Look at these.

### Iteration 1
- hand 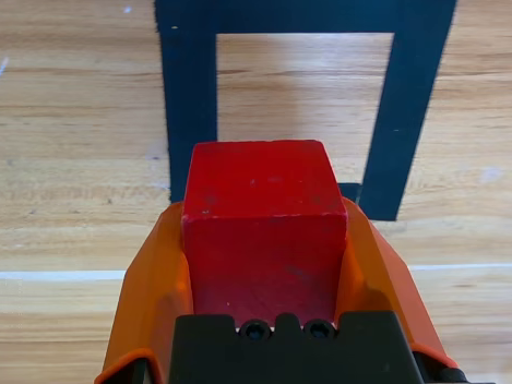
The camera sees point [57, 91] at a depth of 15.3 cm.

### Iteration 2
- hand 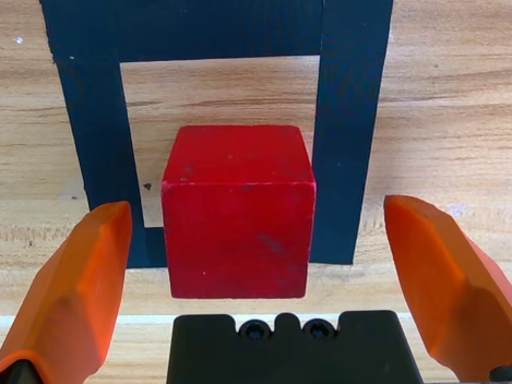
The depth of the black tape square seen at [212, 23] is 12.7 cm.

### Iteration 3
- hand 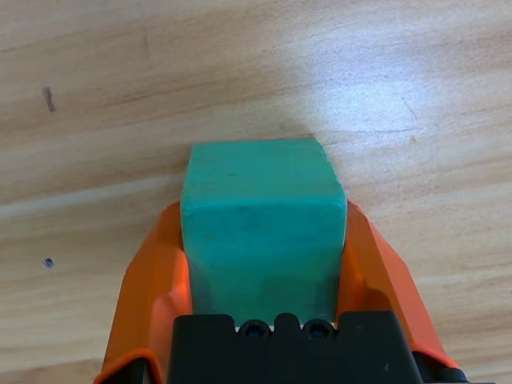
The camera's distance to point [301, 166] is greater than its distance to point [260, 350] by 4.4 cm.
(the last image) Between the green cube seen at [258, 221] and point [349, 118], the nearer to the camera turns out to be the green cube seen at [258, 221].
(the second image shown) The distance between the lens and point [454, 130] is 14.7 cm.
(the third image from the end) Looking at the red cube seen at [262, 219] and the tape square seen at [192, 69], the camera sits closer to the red cube.
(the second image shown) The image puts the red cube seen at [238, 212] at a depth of 10.8 cm.
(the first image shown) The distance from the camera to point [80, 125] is 16.1 cm.
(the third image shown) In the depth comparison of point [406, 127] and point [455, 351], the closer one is point [406, 127].
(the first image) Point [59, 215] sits 18.2 cm from the camera.
